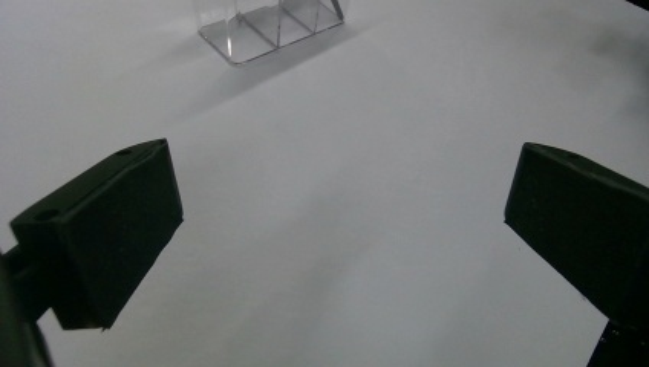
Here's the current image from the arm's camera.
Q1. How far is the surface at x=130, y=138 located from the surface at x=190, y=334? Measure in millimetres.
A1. 131

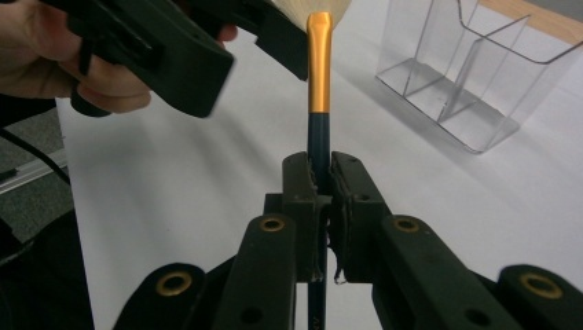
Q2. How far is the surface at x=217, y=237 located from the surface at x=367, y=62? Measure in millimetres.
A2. 239

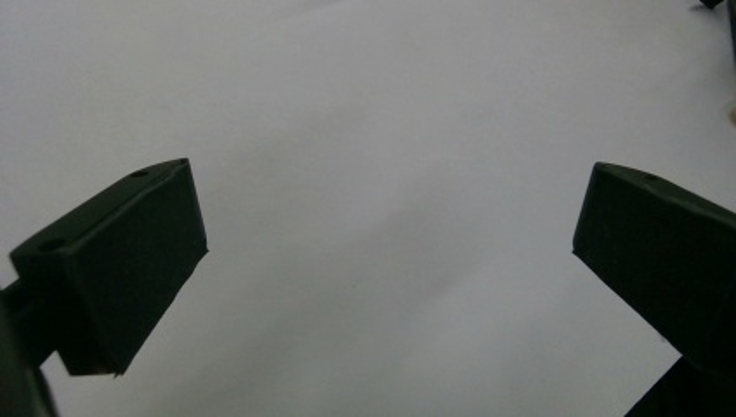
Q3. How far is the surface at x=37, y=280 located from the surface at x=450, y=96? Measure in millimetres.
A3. 207

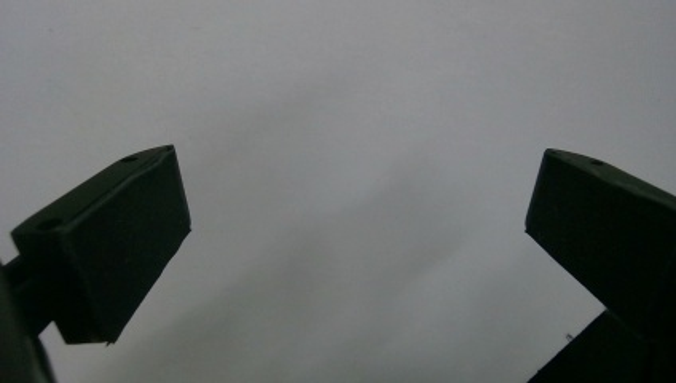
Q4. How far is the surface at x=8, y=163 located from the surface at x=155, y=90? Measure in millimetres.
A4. 70

